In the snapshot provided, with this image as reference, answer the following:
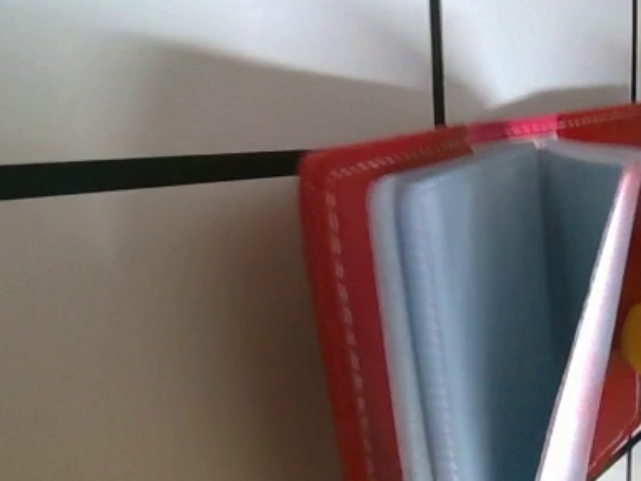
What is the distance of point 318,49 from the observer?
11.1 centimetres

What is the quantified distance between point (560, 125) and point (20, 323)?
0.379ft

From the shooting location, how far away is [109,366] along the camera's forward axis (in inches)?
3.40

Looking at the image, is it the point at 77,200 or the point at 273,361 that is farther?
the point at 273,361

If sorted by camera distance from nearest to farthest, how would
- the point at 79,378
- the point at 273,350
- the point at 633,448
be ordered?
the point at 79,378
the point at 273,350
the point at 633,448

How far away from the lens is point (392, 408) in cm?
9.3

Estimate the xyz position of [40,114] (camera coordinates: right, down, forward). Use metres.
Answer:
(-0.033, -0.015, 0.081)

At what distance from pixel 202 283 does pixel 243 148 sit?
0.070ft

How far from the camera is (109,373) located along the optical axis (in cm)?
8.6

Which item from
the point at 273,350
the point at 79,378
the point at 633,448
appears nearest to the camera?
the point at 79,378

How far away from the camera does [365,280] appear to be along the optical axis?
3.61 inches

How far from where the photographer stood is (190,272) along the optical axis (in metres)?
0.095

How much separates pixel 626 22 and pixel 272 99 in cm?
14.0

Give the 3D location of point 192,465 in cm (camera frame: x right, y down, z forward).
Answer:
(-1.9, 3.3, 9.5)

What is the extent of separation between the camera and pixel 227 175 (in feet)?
0.325

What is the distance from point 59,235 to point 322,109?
0.049 metres

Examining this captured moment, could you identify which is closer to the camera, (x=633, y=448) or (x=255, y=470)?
(x=255, y=470)

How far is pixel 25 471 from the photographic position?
0.079 meters

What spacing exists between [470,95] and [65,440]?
10.4 centimetres

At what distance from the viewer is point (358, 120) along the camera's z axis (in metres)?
0.118

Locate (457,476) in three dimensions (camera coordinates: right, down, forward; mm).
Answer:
(21, 36, 96)

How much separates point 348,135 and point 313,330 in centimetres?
3.4

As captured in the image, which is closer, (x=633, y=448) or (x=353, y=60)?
(x=353, y=60)
